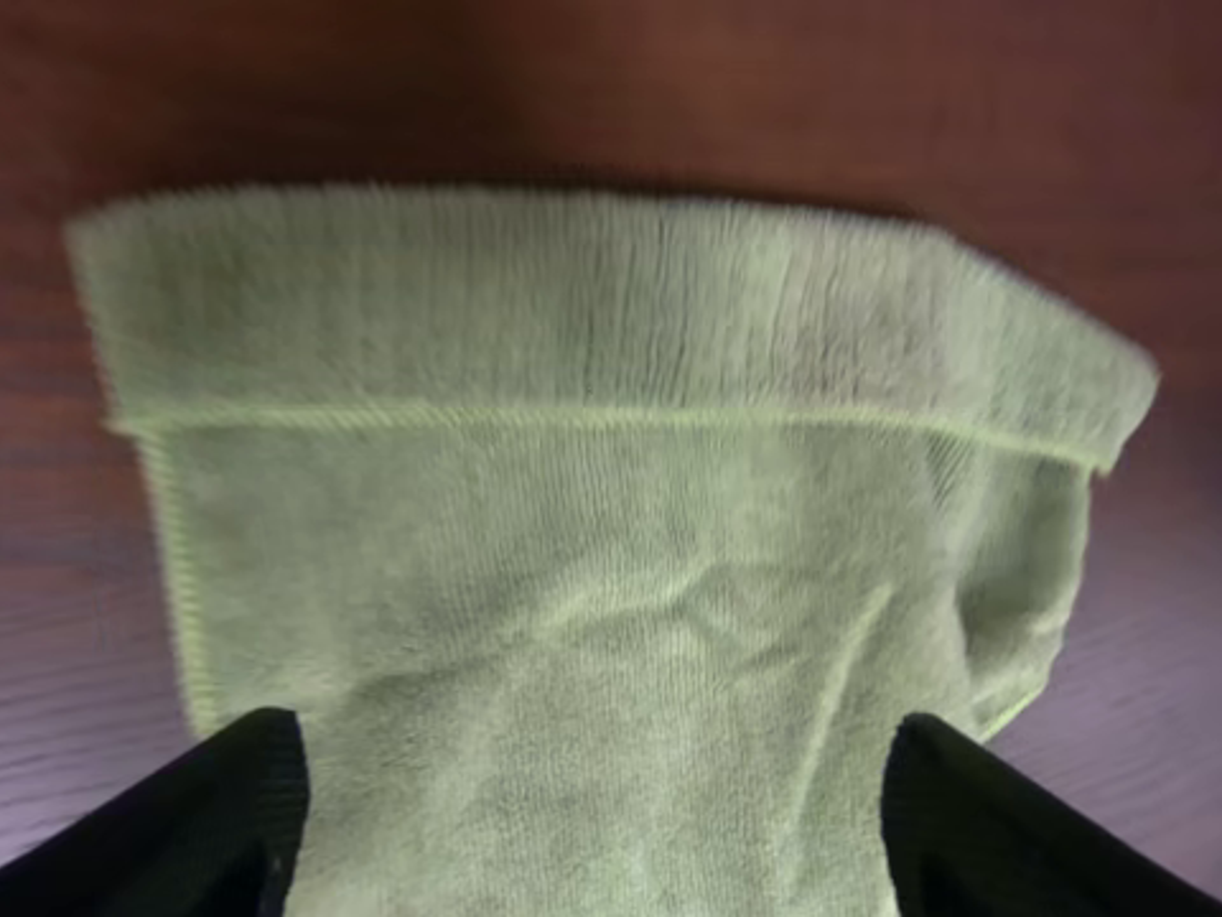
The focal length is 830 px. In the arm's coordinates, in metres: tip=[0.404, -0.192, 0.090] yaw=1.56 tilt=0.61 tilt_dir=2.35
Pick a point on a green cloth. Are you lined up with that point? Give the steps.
Green cloth: pixel (622, 467)
Where the gripper would land if lowered vertically: (392, 597)
Offset right in the image ≈ 0.053 m
Offset up in the image ≈ 0.029 m
Image right, in the arm's axes = (cos(yaw), sin(yaw)) = (cos(1.56), sin(1.56)) = (0.011, 1.000)
Image up, in the arm's axes = (-sin(yaw), cos(yaw)) = (-1.000, 0.011)
Move = offset right * image right + offset up * image up = 0.053 * (0.011, 1.000) + 0.029 * (-1.000, 0.011) = (-0.028, 0.053) m
New position = tip + move = (0.404, -0.192) + (-0.028, 0.053) = (0.376, -0.139) m
Distance to move = sqrt((-0.028)^2 + 0.053^2) = 0.060 m
Lined up (within 0.02 m)? 0.060 >= 0.02, so no
